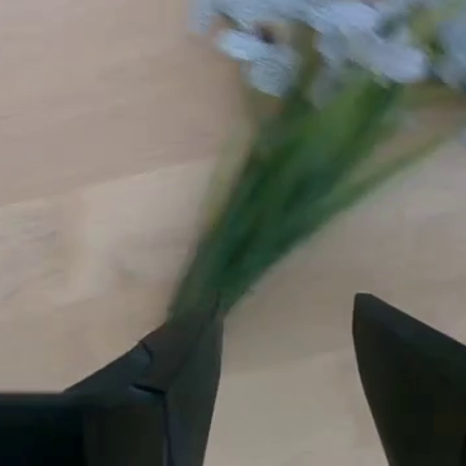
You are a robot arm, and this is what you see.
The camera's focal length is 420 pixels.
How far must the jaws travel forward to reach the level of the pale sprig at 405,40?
The pale sprig at 405,40: 0.083m.
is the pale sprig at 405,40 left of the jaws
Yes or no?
no
